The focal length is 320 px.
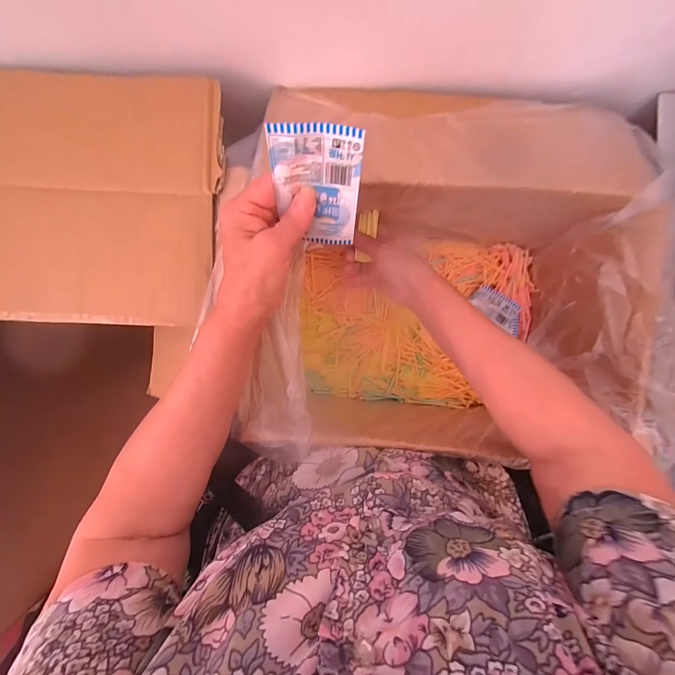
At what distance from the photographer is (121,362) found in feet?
1.979

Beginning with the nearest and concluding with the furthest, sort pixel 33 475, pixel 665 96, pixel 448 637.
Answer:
pixel 448 637
pixel 665 96
pixel 33 475

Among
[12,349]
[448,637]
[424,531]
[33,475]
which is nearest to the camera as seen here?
[448,637]

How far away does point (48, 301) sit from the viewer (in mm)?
306

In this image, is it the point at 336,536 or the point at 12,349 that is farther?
the point at 12,349

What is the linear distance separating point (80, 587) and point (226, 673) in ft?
0.415

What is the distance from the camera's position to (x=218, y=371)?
0.835 feet

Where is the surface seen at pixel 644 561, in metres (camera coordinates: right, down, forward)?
(0.166, 0.121, 0.171)

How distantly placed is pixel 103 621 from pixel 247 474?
0.162 m

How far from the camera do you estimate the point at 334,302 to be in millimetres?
491

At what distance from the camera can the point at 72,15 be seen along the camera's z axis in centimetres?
78.0

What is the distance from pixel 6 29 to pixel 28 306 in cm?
83.9

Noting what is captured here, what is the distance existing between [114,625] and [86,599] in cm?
2.8

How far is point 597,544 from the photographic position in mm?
187

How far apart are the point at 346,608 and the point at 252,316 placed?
0.658 feet

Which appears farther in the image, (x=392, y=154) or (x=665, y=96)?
(x=665, y=96)

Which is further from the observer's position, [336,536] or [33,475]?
[33,475]

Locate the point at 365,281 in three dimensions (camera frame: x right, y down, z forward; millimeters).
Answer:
(38, -76, 432)

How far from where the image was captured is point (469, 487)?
31.8 cm

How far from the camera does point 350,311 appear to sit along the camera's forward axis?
495 millimetres

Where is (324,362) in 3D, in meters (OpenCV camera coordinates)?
(-0.021, 0.040, 0.505)

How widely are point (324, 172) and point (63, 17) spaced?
106.0cm

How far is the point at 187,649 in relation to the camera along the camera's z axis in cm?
16.9
